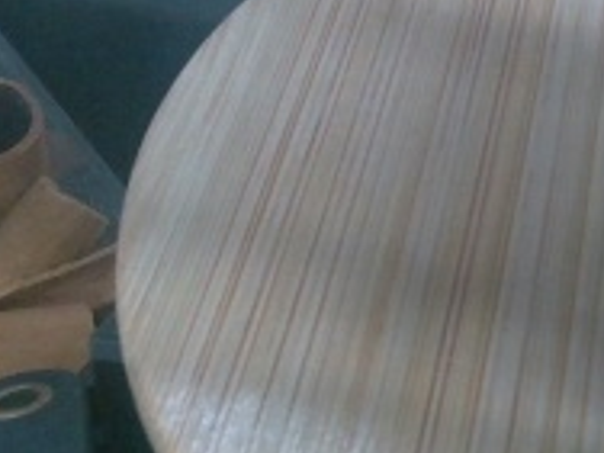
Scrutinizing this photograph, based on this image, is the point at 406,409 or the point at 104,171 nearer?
the point at 406,409

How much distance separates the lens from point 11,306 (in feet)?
0.388

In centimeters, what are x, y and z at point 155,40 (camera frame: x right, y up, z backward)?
(-3.5, 4.6, -18.0)

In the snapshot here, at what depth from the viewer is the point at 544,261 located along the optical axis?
4.7cm

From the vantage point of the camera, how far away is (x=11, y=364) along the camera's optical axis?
0.113m

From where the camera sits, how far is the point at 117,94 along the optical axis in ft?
0.572

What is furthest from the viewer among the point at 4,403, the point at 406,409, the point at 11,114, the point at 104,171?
the point at 104,171

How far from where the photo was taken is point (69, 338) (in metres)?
0.119

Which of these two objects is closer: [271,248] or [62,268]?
[271,248]

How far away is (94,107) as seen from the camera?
0.570 ft

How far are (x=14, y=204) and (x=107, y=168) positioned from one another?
4.3cm

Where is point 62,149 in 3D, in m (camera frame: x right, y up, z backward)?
(-0.037, 0.012, -0.120)

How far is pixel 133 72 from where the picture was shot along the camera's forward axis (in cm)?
17.7

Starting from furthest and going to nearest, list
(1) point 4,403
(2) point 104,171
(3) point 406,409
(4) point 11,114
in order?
(2) point 104,171, (4) point 11,114, (1) point 4,403, (3) point 406,409

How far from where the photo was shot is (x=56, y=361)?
0.384 ft

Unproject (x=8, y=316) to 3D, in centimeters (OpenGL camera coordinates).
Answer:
(-4.2, -1.3, -11.5)

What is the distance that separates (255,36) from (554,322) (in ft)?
0.111

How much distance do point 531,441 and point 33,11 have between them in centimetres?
18.2

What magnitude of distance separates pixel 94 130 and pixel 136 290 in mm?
127

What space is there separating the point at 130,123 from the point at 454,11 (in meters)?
0.124

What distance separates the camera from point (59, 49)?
0.184 m

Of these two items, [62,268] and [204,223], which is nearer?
[204,223]
